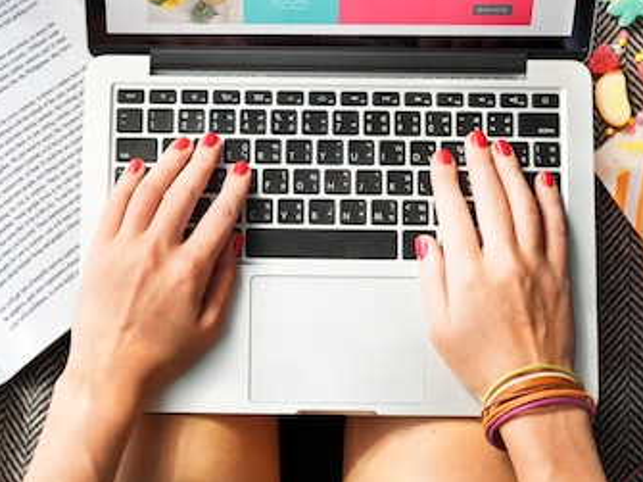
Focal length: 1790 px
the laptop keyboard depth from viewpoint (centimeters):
109
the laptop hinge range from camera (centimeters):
110
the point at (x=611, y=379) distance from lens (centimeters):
115
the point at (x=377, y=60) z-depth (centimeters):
110
